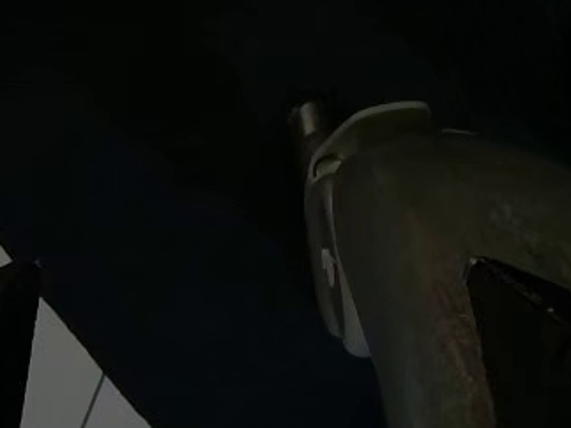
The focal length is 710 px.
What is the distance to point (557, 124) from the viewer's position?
0.652 meters

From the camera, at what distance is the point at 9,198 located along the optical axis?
24.87 inches

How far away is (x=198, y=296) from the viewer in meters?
0.668

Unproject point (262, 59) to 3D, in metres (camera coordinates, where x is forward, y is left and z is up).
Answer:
(0.619, 0.021, 0.135)

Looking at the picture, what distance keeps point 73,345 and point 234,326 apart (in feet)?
0.521

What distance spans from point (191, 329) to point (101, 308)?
0.291 feet

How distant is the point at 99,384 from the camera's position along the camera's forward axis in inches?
27.10

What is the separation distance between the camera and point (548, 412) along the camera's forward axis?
9.1 centimetres

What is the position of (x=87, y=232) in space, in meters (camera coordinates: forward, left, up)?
(0.644, 0.184, -0.018)

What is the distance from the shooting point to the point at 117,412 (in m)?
0.699

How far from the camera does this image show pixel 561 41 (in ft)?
2.087

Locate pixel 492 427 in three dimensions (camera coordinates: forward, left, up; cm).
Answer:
(11.6, -3.2, -3.4)

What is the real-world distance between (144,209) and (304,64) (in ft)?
0.638

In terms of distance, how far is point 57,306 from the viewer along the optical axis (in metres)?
0.663

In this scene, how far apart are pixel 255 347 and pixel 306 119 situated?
0.751 ft

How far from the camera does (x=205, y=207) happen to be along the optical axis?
2.119 feet

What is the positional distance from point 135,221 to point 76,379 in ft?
0.577
